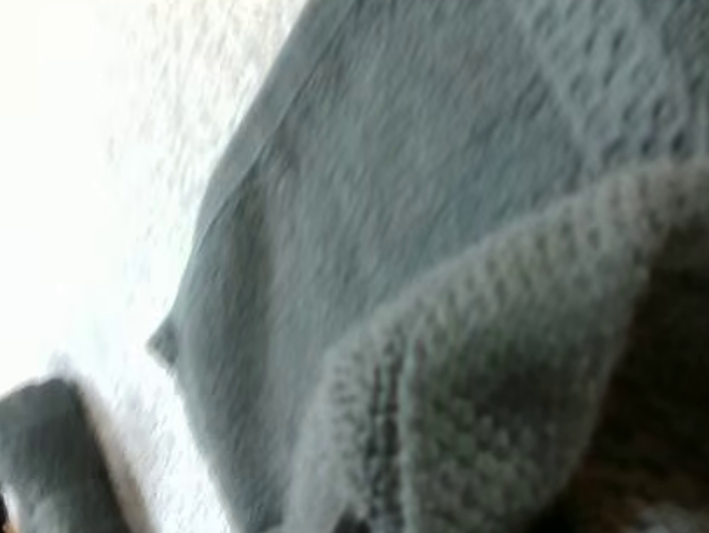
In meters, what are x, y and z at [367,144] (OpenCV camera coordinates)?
(0.003, -0.029, 0.256)

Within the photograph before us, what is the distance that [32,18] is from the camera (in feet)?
1.373

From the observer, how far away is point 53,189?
1.461 feet

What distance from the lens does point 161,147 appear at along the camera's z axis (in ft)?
1.196

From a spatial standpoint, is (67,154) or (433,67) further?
(67,154)

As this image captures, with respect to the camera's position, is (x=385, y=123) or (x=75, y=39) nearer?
(x=385, y=123)

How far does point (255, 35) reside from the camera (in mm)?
300

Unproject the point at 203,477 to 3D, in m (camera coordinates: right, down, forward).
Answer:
(-0.057, 0.079, 0.397)

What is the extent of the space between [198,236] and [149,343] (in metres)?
0.083

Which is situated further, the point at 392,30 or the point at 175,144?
the point at 175,144

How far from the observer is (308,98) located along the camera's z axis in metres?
0.272

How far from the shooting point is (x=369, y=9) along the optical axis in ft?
0.806

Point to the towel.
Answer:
[601, 154]

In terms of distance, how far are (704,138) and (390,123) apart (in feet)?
0.292

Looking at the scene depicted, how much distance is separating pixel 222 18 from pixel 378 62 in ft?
0.268

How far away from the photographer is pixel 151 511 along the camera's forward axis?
45.1 cm

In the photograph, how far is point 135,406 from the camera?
17.13 inches

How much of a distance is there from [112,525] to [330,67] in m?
0.283
